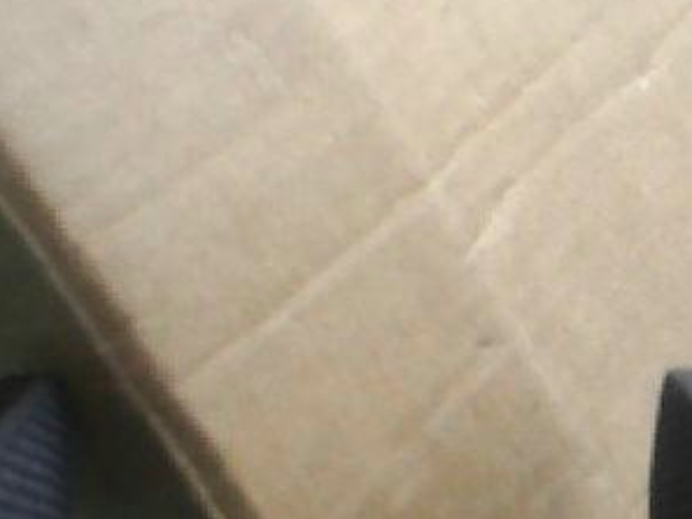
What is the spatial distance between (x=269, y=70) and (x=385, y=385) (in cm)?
3.9

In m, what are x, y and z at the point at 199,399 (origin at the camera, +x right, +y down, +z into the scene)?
(-0.015, 0.014, 0.118)

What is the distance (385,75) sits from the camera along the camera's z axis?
0.477ft

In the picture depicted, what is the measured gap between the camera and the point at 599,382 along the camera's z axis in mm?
166

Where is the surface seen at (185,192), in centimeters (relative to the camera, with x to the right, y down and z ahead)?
(-1.7, -0.7, 12.0)

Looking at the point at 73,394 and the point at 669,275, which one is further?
the point at 669,275

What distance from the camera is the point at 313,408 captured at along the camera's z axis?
12.8 cm

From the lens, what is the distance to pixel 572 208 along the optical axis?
169 mm

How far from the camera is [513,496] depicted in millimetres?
148

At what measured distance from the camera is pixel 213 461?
11.8 centimetres

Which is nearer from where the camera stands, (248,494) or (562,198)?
(248,494)

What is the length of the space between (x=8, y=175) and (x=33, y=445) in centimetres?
2.5

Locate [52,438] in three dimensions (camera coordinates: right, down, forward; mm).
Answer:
(-28, 17, 114)

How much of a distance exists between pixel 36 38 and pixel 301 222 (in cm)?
3.6

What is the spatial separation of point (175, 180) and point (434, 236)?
0.131ft

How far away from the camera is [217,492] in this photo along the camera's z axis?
0.119 metres

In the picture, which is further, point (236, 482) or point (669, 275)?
point (669, 275)

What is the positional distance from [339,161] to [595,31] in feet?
0.219

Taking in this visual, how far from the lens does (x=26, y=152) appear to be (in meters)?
0.109

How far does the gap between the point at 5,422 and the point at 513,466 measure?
0.226 feet

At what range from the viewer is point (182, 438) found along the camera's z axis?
0.117m
